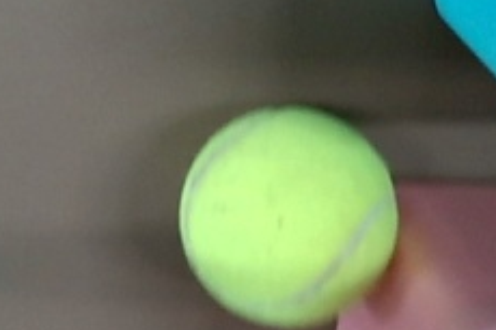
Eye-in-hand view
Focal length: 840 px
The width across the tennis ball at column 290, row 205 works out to 6.7cm.
